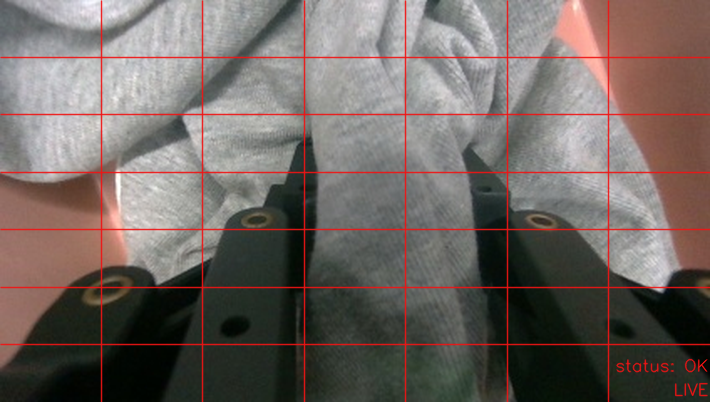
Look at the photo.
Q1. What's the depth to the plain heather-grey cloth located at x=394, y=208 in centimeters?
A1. 7.0 centimetres

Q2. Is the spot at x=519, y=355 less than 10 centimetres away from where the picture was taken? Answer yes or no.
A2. Yes

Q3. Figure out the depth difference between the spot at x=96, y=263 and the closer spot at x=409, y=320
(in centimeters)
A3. 4.1 centimetres

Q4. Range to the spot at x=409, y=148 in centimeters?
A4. 7.1 centimetres

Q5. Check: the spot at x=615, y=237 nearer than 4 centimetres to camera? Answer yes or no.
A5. No

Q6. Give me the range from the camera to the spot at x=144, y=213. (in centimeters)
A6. 10.8 centimetres

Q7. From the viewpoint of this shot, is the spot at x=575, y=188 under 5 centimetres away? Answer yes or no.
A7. No

